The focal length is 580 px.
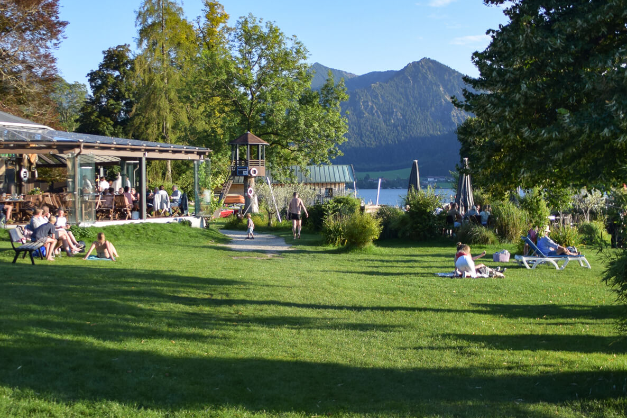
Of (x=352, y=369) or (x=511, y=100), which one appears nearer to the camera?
(x=352, y=369)

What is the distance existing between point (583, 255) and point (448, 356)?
30.5ft

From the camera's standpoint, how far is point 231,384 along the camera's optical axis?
5.44m

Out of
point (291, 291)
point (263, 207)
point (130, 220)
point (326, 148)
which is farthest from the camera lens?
point (326, 148)

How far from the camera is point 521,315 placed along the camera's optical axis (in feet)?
29.2

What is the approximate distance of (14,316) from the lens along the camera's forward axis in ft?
23.4

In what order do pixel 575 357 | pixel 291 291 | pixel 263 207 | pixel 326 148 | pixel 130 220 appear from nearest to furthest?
1. pixel 575 357
2. pixel 291 291
3. pixel 130 220
4. pixel 263 207
5. pixel 326 148

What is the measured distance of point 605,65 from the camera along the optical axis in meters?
8.14

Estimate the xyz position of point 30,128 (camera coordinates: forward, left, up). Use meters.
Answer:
(23.72, 11.63, 3.31)

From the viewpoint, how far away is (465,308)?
938 centimetres

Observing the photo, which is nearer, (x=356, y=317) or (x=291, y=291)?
(x=356, y=317)

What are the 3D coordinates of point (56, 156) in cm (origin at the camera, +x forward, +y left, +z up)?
(2430, 1083, 222)

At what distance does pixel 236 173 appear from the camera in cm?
3234

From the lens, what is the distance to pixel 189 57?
43.1 meters

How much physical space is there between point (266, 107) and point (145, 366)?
33425mm

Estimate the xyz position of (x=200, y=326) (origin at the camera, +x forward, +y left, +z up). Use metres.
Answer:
(7.52, 1.48, -1.53)

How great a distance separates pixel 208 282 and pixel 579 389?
6.97 meters

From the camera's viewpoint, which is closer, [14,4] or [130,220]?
[130,220]

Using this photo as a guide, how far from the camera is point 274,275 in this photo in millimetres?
12064

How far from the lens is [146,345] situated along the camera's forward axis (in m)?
6.47

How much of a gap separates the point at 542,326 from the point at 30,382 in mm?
6536

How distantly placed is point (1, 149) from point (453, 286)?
15036 mm

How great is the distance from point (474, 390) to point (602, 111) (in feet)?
14.6
